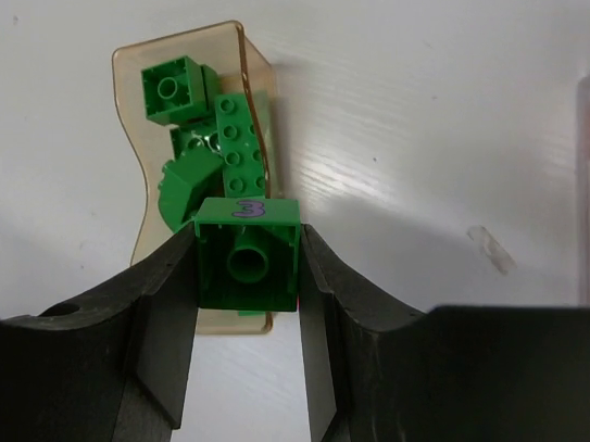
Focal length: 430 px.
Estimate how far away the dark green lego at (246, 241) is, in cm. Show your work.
Actual size ≈ 3.7 cm
Opposite edges: (244, 310), (248, 198)
Apparent size = √((248 - 244)² + (310 - 198)²) = 112 px
Depth = focal length × actual size / apparent size = 430 × 3.7 / 112 = 14.2 cm
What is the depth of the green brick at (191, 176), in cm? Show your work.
Actual size ≈ 4.6 cm
Opposite edges: (160, 212), (211, 153)
Apparent size = √((211 - 160)² + (212 - 153)²) = 78 px
Depth = focal length × actual size / apparent size = 430 × 4.6 / 78 = 25.4 cm
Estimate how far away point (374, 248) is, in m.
0.255
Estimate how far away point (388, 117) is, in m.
0.255
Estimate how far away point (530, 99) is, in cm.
23.2
